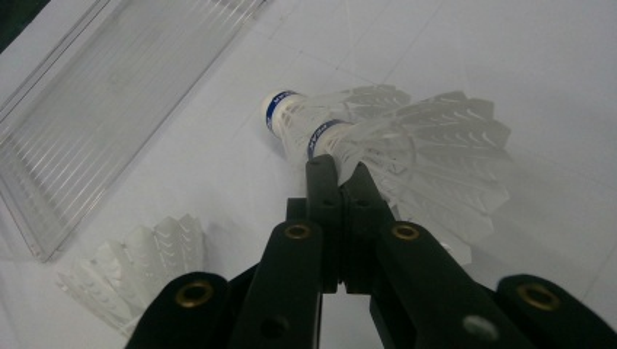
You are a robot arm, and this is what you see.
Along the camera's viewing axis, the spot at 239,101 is 20.7 centimetres out.
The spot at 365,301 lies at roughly 14.1 centimetres from the camera.
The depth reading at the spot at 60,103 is 27.1 centimetres.
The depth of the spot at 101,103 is 25.2 centimetres.
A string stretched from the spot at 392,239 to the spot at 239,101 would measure 16.2 centimetres.
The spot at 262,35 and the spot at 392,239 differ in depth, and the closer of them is the spot at 392,239.
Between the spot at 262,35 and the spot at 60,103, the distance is 19.2 centimetres.
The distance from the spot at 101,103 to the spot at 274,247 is 25.3 centimetres.
